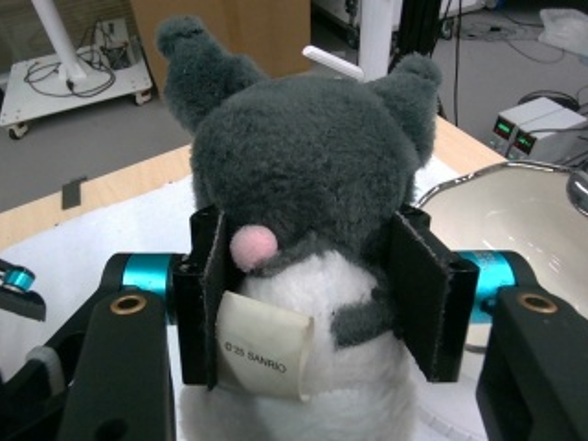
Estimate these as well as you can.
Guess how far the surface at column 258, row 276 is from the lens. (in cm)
Around 8.2 cm.
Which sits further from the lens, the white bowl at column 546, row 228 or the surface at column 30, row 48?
The surface at column 30, row 48.
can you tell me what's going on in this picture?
a robot gripper has its two black jaws on either side of a grey and white plush toy at a table, with a bowl off to the right and lab equipment in the background.
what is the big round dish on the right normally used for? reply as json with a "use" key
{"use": "holding or serving food"}
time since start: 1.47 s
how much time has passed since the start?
1.47 s have passed since the start.
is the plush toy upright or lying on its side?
the plush toy is upright.
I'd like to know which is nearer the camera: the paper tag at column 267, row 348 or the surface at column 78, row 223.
The paper tag at column 267, row 348.
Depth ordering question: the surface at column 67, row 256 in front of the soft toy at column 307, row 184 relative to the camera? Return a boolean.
False
